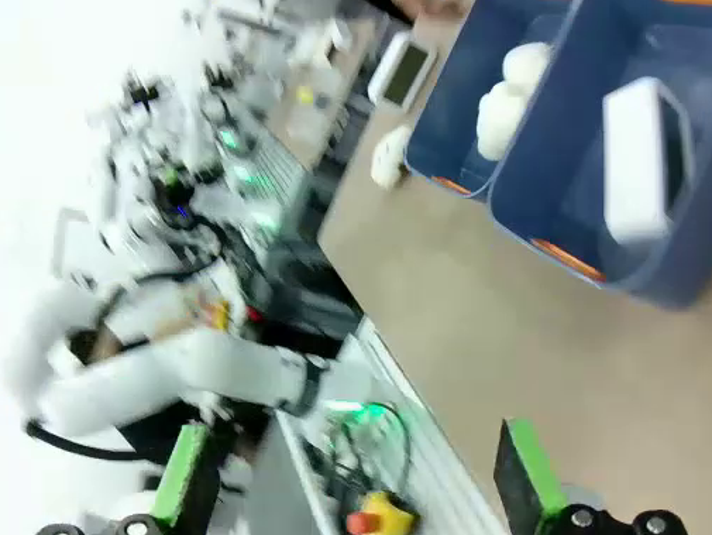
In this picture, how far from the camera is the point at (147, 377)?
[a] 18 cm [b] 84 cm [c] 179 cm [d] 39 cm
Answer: [b] 84 cm
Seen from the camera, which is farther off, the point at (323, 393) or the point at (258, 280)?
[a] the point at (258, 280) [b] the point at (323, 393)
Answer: [a] the point at (258, 280)
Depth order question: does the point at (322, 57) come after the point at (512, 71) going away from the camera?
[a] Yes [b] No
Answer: [a] Yes
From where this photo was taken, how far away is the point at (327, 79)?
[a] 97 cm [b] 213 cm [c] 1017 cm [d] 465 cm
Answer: [b] 213 cm
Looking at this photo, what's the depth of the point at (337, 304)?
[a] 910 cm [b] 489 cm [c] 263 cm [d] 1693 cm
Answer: [c] 263 cm
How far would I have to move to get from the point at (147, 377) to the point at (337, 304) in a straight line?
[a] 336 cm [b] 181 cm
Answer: [b] 181 cm
